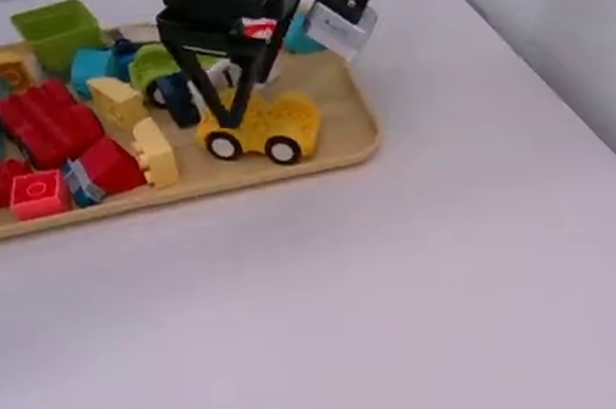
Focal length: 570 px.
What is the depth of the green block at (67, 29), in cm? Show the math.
Physical span ~ 6.5 cm
Edge pixels: (34, 51), (93, 12)
Span in the image = sqrt((93 - 34)**2 + (51 - 12)**2) = 71 px
Distance = focal length * physical span / span in the image = 570 * 6.5 / 71 = 52.2 cm
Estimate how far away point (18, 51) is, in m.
0.546
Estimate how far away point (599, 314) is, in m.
0.378
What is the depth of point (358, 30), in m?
0.385
